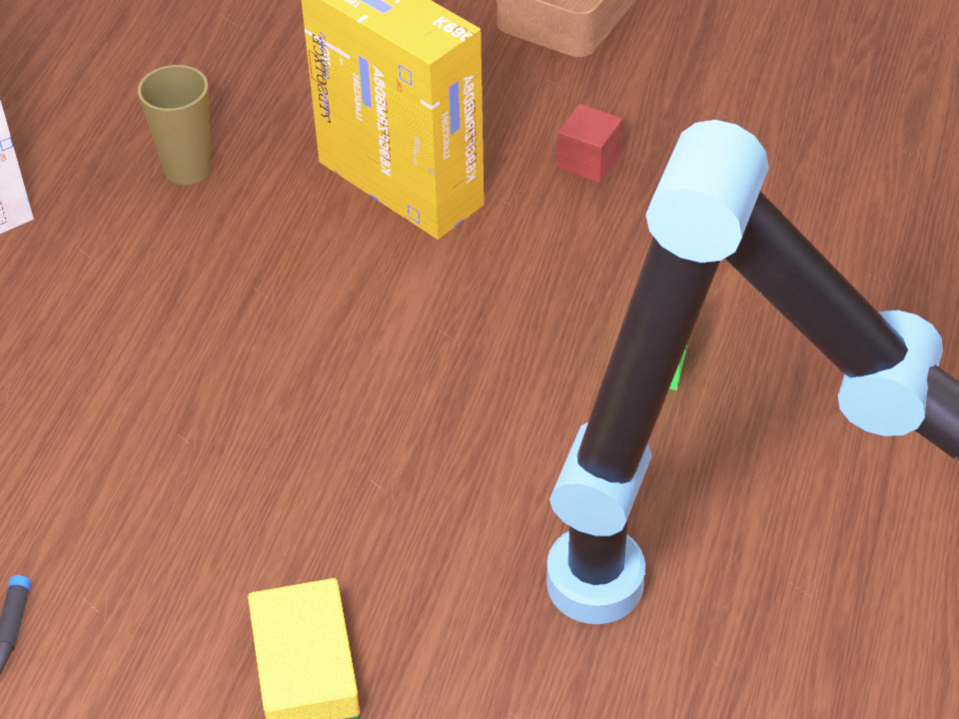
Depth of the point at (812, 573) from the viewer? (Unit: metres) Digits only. 1.5
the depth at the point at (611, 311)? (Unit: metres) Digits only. 1.7
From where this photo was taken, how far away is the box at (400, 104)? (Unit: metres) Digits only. 1.7
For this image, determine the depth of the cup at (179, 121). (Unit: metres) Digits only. 1.7
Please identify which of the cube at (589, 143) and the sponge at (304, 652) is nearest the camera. sponge
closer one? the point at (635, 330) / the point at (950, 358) point at (635, 330)
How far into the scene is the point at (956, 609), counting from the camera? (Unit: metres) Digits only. 1.5
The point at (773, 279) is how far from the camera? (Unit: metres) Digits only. 1.2
